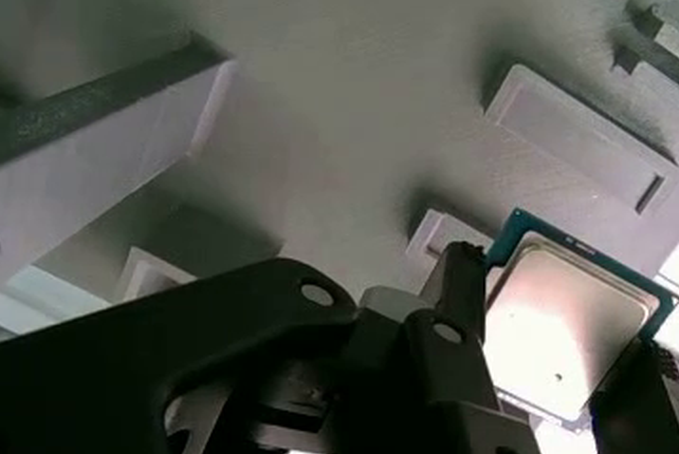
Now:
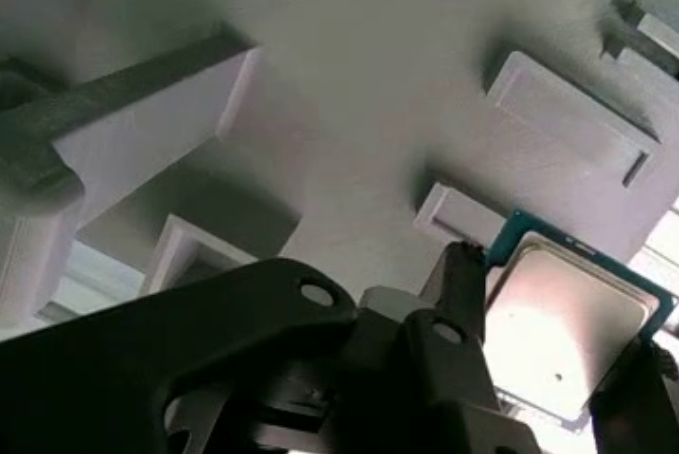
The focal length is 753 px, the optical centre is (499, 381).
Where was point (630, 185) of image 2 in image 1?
[643, 211]
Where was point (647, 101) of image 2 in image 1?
[663, 119]
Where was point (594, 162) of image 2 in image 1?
[603, 185]
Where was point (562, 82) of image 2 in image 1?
[569, 99]
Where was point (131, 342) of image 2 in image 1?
on the gripper
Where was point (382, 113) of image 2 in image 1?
[370, 131]
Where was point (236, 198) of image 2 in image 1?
[211, 224]
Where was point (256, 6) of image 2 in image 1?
[230, 14]
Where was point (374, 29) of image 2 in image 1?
[361, 40]
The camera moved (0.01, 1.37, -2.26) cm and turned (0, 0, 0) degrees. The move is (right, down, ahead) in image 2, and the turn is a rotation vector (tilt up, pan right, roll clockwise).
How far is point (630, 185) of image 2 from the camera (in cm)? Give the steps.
In image 1: (643, 211)
Lens distortion: small
Corrected for the turn = (643, 211) rotated by (0, 0, 0) degrees = (643, 211)
Parallax in y = 211 - 185 = 26 px
Pixels from centre = 211 - 381 = -170 px
Depth = (focal length * move down - pixels from centre * move ahead) / parallax = (753 * 1.37 - (-170) * (-2.26)) / 26 = (1031.61 - 384.2) / 26 = 647.41 / 26 = 24.9 cm
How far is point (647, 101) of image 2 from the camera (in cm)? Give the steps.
In image 1: (663, 119)
Lens distortion: small
Corrected for the turn = (663, 119) rotated by (0, 0, 0) degrees = (663, 119)
Parallax in y = 119 - 101 = 18 px
Pixels from centre = 119 - 381 = -262 px
Depth = (focal length * move down - pixels from centre * move ahead) / parallax = (753 * 1.37 - (-262) * (-2.26)) / 18 = (1031.61 - 592.12) / 18 = 439.49 / 18 = 24.4 cm
